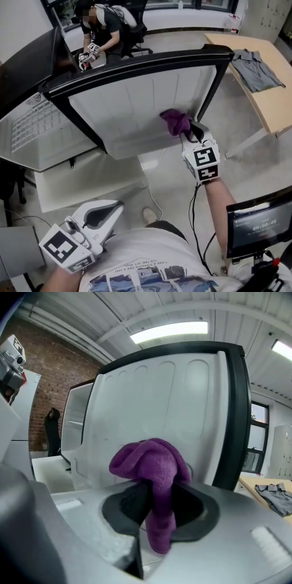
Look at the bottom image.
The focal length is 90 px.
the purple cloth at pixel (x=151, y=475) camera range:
9 centimetres
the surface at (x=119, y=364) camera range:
19 centimetres
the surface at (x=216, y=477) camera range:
9 centimetres
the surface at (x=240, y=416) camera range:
7 centimetres
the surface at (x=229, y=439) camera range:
8 centimetres
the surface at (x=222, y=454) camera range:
9 centimetres
